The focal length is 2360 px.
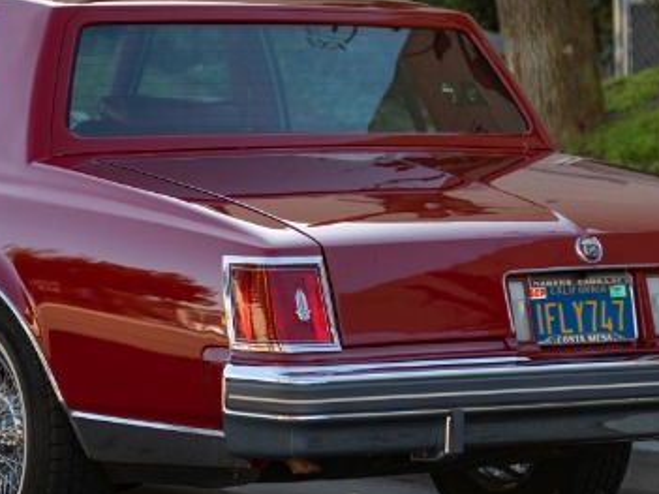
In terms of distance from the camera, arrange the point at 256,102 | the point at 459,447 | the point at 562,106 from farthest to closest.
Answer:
the point at 562,106
the point at 256,102
the point at 459,447

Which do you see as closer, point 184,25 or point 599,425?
point 599,425

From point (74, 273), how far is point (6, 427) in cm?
58

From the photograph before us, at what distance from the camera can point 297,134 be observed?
686cm

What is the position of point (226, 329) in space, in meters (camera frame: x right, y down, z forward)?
(-0.25, 0.20, 5.75)

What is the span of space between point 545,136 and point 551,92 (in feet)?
23.2

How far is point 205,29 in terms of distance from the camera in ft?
23.0

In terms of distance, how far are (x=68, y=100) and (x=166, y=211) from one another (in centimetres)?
80

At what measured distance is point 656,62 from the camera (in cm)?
1839

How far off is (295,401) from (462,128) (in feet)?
6.36

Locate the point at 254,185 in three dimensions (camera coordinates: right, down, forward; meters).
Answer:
(-0.20, -0.16, 6.25)

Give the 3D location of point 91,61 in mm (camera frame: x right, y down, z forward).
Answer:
(-683, -533, 6782)

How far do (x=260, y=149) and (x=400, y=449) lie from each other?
1.38 m

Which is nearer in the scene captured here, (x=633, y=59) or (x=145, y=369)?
(x=145, y=369)

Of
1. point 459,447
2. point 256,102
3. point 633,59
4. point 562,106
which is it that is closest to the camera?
point 459,447

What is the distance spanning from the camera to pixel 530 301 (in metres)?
5.93

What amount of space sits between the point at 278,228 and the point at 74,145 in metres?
0.99

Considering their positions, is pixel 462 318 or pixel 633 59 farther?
pixel 633 59

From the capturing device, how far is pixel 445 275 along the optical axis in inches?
230

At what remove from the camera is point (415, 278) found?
5805 millimetres

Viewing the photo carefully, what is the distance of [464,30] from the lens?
7563mm

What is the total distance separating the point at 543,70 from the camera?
14448 mm

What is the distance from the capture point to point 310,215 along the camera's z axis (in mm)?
5930
